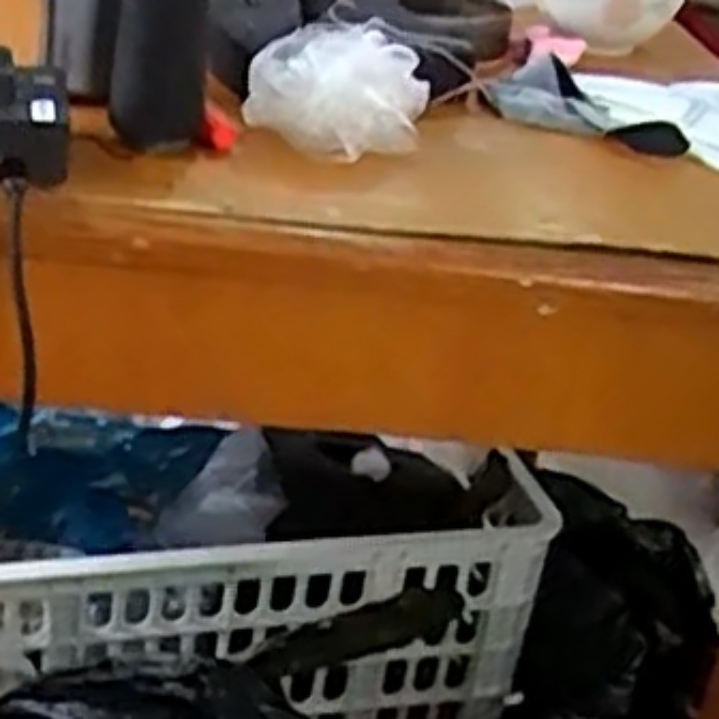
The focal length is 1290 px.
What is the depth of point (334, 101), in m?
0.66
